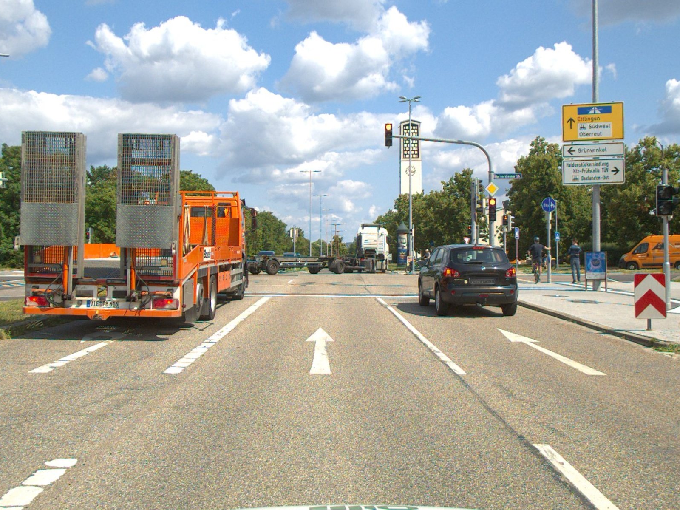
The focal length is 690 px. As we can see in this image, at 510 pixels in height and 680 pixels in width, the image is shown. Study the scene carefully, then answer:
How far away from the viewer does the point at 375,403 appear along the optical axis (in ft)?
22.4

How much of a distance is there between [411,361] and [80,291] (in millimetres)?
5494

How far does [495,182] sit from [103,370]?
1995 centimetres

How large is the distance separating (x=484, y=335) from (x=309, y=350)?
353 cm

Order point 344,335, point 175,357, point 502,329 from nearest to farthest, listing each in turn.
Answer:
point 175,357 → point 344,335 → point 502,329

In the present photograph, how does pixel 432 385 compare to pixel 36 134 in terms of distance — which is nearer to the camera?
pixel 432 385

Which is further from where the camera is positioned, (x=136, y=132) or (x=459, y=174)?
(x=459, y=174)

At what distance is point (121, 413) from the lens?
250 inches

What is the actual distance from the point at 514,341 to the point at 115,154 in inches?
278

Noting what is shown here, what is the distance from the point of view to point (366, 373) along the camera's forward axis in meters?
8.39

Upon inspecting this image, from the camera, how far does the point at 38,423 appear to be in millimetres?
5964

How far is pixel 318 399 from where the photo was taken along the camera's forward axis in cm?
698

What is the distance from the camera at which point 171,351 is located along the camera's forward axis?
10068mm

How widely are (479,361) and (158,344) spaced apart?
5.03 meters

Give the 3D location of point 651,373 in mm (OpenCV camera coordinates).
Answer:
(3872, 1402, 8615)

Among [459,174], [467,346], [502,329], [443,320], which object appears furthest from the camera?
[459,174]

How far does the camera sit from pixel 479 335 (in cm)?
1219

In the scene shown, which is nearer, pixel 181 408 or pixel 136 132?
pixel 181 408

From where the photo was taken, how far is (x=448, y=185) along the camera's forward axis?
72059 mm

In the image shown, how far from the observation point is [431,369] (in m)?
8.68

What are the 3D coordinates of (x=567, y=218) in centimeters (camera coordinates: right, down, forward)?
(2318, -358, 7051)

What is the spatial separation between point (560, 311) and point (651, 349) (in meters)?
5.12

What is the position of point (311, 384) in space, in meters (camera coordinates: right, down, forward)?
(-0.32, 1.38, 7.65)
